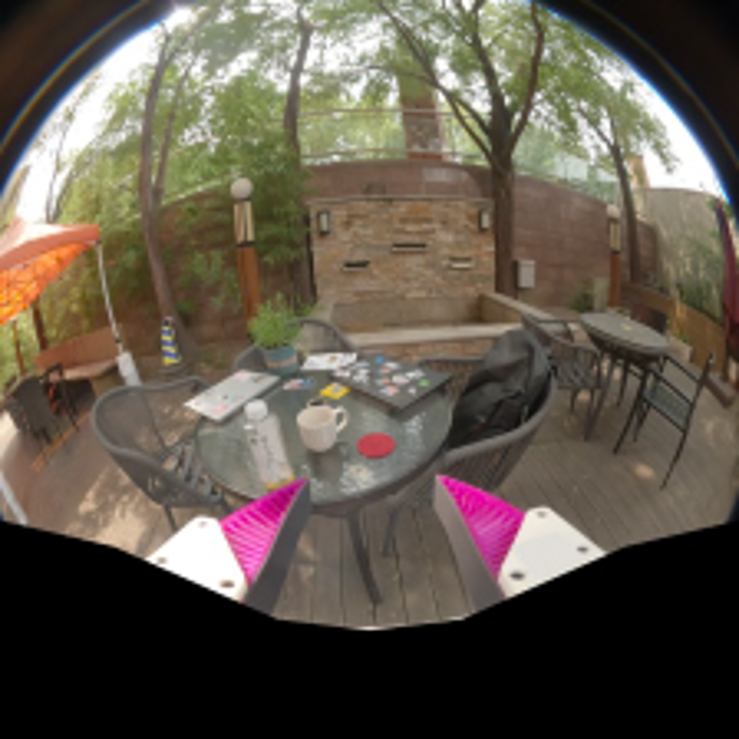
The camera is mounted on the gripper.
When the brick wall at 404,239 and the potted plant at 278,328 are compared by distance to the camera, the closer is the potted plant.
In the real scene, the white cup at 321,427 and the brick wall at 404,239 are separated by 354 cm, point to point.
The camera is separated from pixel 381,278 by 379 cm.
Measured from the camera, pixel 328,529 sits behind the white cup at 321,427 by 56 cm.
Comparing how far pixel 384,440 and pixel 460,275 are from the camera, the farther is pixel 460,275.
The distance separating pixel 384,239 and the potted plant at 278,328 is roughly 298 cm.
